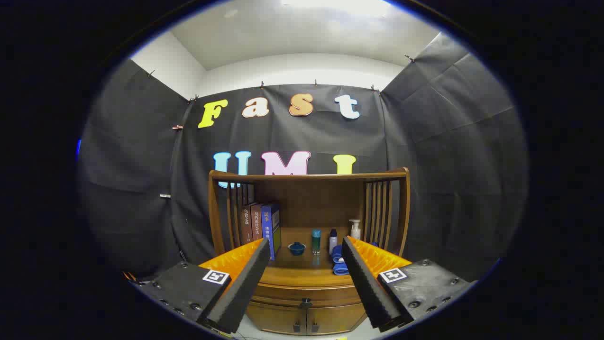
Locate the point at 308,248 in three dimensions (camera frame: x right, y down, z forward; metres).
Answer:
(0.029, 0.426, 0.646)

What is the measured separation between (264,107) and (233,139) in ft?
1.22

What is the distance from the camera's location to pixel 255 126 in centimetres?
108.4

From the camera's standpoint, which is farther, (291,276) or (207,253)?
(207,253)

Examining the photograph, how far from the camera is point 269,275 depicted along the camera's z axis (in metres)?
0.39

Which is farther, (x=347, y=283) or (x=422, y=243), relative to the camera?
(x=422, y=243)

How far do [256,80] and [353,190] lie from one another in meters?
1.42

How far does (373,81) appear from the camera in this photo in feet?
3.91

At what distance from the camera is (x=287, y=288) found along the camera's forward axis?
31.7cm

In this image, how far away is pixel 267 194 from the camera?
0.72 m

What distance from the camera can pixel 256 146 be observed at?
105.2cm

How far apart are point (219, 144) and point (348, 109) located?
3.431 feet

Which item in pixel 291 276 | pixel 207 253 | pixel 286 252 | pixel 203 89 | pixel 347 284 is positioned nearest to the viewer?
pixel 347 284

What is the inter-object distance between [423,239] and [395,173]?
79.7 cm

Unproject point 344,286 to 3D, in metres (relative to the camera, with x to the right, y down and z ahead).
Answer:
(0.123, 0.387, 0.311)

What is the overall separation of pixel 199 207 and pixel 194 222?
0.16 m

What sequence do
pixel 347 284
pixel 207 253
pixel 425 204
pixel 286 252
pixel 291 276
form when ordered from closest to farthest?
pixel 347 284 → pixel 291 276 → pixel 286 252 → pixel 425 204 → pixel 207 253

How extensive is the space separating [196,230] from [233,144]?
0.86 meters

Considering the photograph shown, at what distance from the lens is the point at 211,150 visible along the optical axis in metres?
1.06

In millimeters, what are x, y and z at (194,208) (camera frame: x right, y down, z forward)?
(-860, 343, 984)

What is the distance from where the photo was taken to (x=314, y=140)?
104.5 cm

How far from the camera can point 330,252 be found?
0.56 metres

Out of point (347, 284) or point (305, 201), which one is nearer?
point (347, 284)
